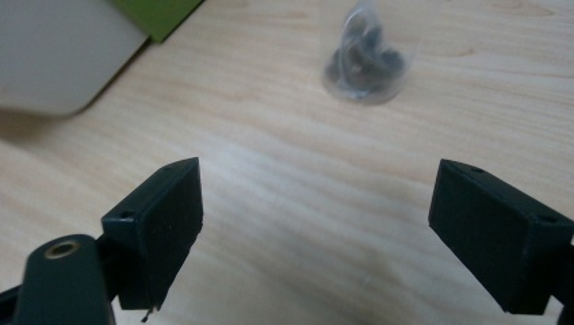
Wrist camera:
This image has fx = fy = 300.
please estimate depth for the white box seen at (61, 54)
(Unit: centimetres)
15.1 cm.
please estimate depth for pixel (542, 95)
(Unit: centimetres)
16.5 cm.
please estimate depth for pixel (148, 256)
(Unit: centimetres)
6.4 cm.
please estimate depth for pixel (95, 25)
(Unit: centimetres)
16.3 cm.
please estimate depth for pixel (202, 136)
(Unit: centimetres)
16.0 cm.
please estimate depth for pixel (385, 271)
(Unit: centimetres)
11.8 cm.
